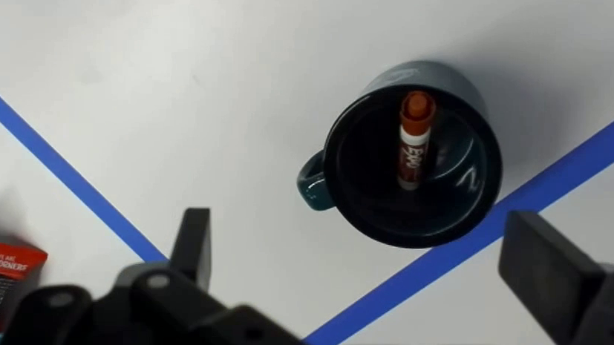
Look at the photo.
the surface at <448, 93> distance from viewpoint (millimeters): 309
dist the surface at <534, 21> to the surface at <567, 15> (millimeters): 19
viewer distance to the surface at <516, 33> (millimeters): 376
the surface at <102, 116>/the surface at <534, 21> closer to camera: surface at <534, 21>
